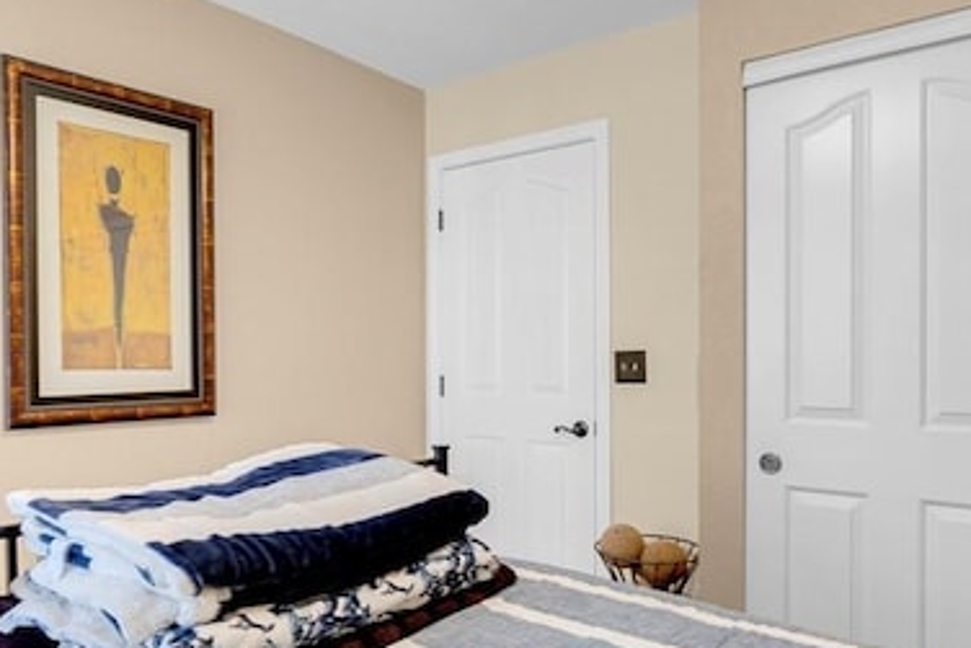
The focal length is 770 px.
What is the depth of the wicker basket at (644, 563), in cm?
246.3
